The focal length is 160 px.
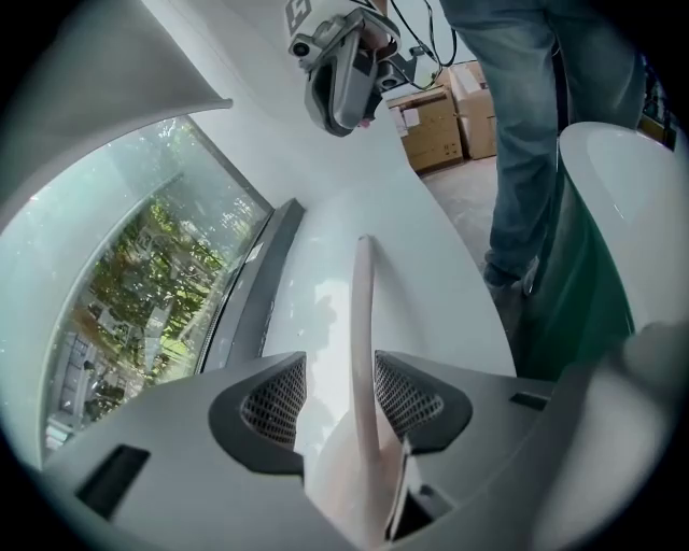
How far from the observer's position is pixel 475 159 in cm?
87.7

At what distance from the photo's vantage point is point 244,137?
0.877ft

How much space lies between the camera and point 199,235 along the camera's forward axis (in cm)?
31.6

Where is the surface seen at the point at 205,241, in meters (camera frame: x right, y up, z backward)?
(-0.348, 0.082, -0.326)

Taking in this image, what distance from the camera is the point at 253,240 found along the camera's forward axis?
34.9cm

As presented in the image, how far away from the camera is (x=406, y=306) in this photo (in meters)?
0.155

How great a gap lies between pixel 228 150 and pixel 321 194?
259 mm

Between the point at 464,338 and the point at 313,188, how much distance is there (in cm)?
41.7

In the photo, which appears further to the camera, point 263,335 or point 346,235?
point 346,235

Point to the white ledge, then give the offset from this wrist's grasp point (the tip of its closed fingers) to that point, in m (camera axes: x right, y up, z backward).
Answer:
[431,249], offset (0.093, 0.084, -0.068)

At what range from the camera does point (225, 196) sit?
351 millimetres

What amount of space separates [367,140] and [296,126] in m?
0.156

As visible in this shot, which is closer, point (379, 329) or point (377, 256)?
point (379, 329)

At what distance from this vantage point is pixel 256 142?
282 millimetres

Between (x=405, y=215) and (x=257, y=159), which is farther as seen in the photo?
(x=257, y=159)

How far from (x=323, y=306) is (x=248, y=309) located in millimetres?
111

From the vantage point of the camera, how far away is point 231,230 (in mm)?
390

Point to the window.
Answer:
(141, 290)

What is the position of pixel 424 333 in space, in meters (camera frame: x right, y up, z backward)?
(0.070, -0.052, -0.132)
